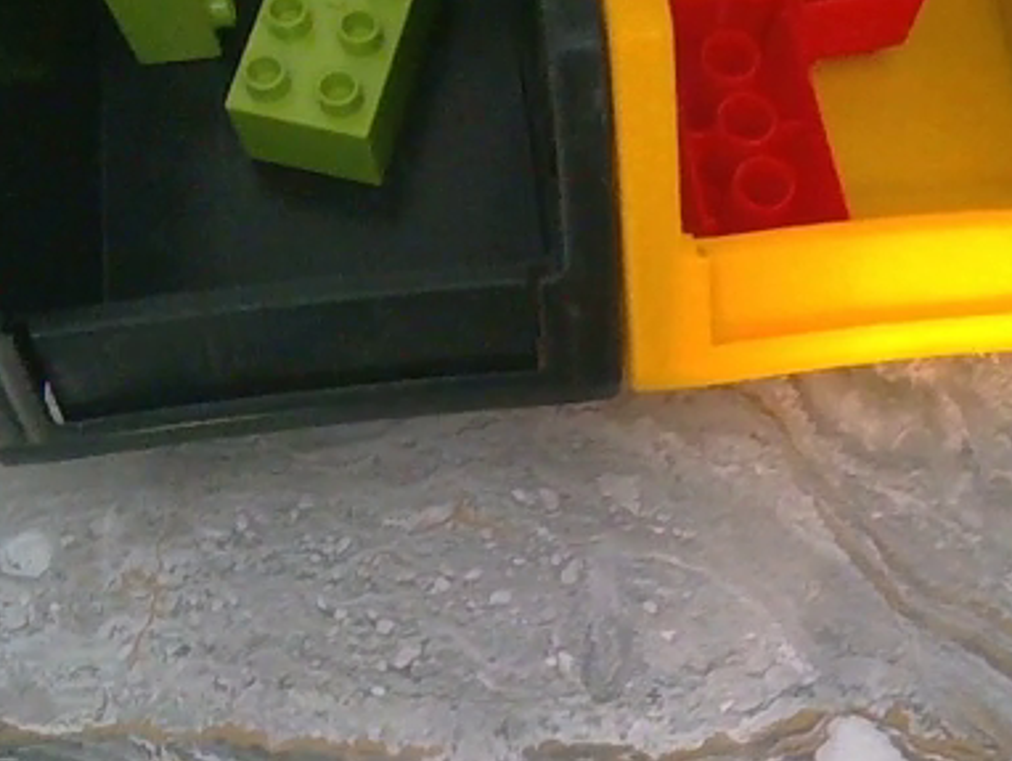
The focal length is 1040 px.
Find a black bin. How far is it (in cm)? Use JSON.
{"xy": [295, 343], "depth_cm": 19.0}
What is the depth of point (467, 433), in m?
0.23
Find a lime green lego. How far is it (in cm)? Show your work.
Position in the image: (335, 25)
Opposite edges: (260, 7), (414, 46)
Span in pixels = √((414 − 260)² + (46 − 7)²) = 159 px
Real span ≈ 3.3 cm
Depth = focal length × real span ÷ span in pixels = 1040 × 3.3 ÷ 159 = 21.6 cm
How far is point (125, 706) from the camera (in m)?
0.21
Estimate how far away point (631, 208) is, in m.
0.18
